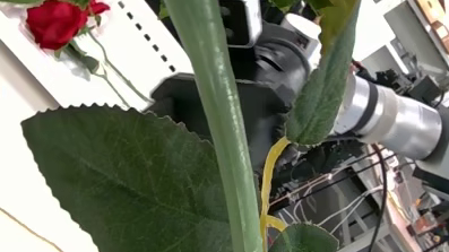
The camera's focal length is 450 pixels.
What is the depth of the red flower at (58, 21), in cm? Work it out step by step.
Actual size ~ 7.9 cm
Edge pixels: (33, 34), (82, 9)
Size in the image = sqrt((82 - 33)**2 + (34 - 9)**2) = 55 px
Distance = focal length * actual size / size in the image = 450 * 7.9 / 55 = 64.6 cm
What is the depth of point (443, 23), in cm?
481.2
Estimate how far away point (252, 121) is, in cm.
32.8
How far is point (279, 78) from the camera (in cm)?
37.6
